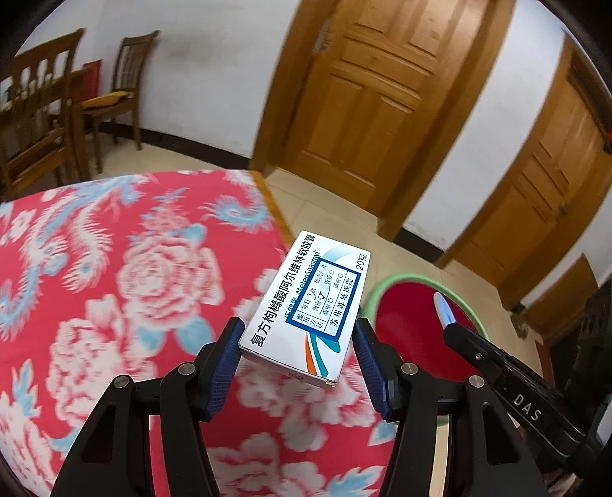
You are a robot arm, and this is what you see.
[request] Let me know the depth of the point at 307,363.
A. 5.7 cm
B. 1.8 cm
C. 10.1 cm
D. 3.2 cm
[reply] C. 10.1 cm
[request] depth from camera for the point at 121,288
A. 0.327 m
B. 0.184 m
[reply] B. 0.184 m
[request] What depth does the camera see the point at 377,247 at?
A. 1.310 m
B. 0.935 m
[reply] A. 1.310 m
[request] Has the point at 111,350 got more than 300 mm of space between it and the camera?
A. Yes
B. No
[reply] B. No
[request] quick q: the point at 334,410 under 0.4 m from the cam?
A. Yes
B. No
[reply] A. Yes
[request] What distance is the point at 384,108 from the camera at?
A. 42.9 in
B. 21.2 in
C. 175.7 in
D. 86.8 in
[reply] A. 42.9 in
